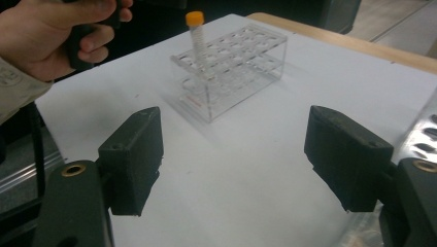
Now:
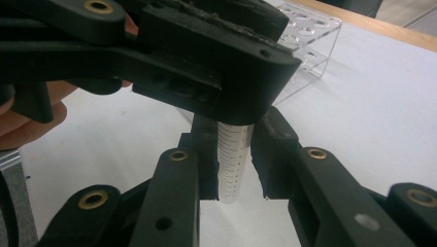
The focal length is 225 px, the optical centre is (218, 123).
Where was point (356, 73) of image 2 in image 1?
[308, 73]
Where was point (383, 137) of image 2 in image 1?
hidden
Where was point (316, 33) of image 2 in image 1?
[269, 45]
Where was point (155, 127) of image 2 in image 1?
hidden
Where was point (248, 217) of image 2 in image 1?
[223, 171]
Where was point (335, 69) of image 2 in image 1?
[292, 71]
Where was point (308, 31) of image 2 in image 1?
[263, 44]
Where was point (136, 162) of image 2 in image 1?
hidden
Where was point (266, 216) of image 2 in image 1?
[235, 170]
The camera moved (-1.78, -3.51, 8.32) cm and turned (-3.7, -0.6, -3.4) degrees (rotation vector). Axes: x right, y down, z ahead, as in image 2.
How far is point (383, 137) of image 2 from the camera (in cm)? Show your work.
Match in image 1: hidden, so can't triangulate
Depth ≈ 22.1 cm
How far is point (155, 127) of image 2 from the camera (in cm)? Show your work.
Match in image 1: hidden, so can't triangulate
Depth ≈ 24.2 cm
